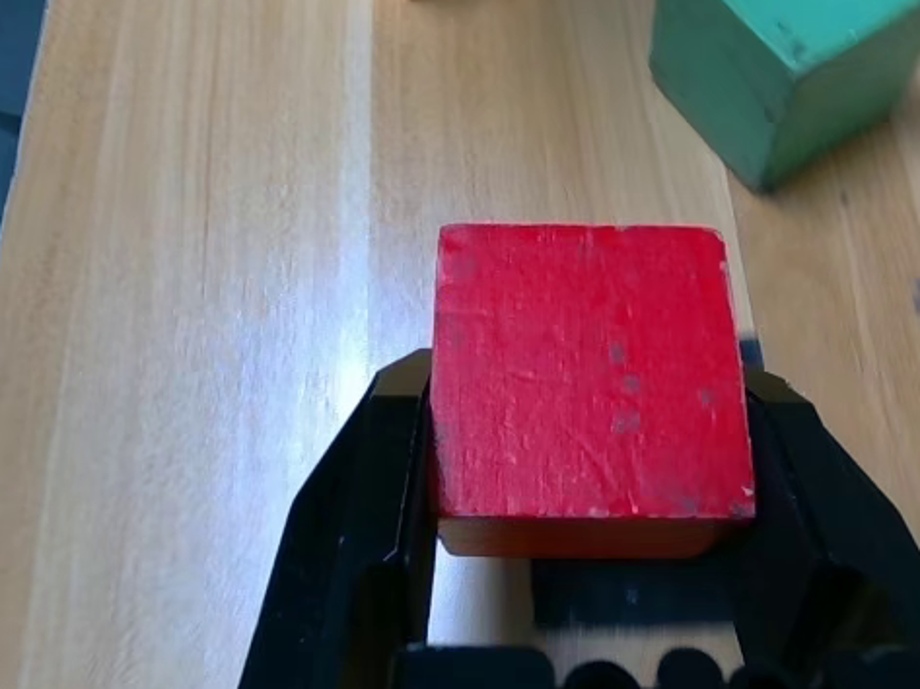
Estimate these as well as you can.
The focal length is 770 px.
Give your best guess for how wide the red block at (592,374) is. 4.4 centimeters.
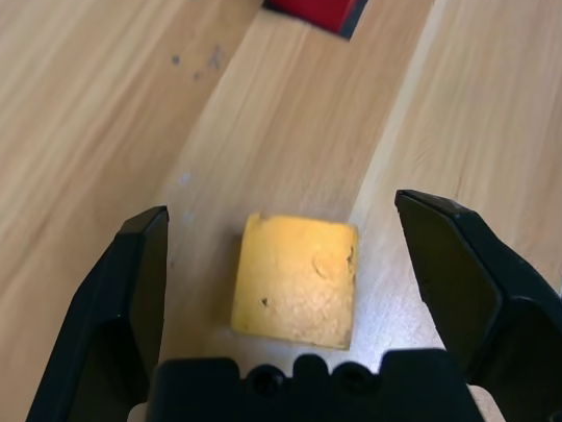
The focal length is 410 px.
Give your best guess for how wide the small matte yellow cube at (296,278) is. 4.0 centimeters.
